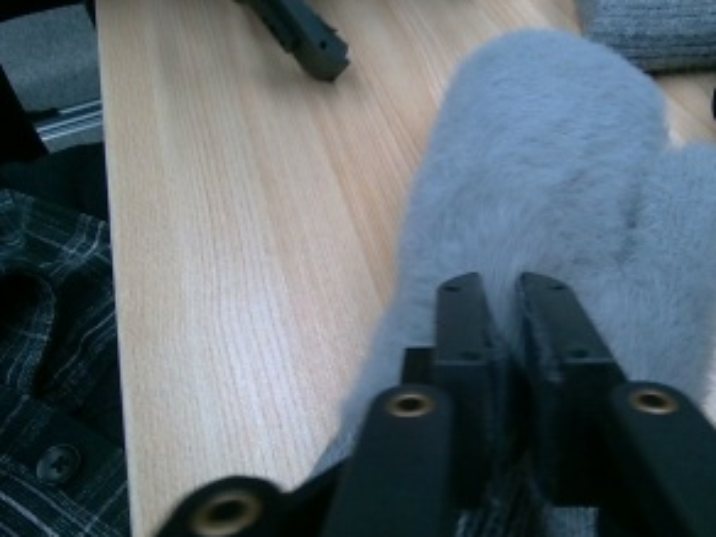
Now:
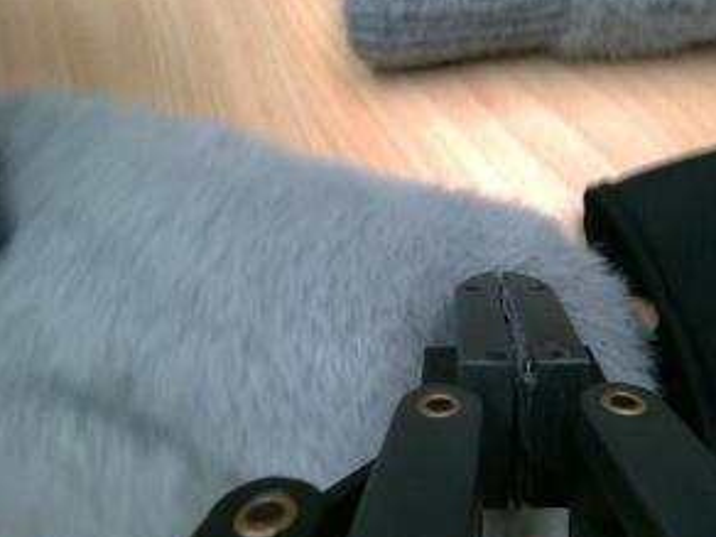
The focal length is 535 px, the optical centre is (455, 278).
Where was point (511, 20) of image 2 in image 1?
[709, 43]
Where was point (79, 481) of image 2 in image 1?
hidden
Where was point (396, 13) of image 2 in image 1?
[628, 34]
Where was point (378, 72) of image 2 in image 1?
hidden
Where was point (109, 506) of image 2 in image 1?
hidden
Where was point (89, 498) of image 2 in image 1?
hidden
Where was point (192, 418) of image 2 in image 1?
hidden
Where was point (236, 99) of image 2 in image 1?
hidden
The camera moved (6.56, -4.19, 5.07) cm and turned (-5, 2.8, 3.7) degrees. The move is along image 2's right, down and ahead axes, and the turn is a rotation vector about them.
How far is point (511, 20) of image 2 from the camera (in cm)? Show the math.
Same point in image 1: (709, 43)
Lens distortion: small
Corrected for the turn = (709, 43) rotated by (5, -2.8, -3.7) degrees = (671, -25)
Parallax in x = 671 - 511 = 160 px
Pixels from centre = 671 - 455 = 216 px
Depth = (focal length * move right - pixels from centre * move ahead) / parallax = (535 * 6.56 - 216 * 5.07) / 160 = (3509.6 - 1095.12) / 160 = 2414.48 / 160 = 15.1 cm
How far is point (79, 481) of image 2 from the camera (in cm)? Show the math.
Same point in image 1: hidden, so can't triangulate
Depth by eye: about 8.8 cm
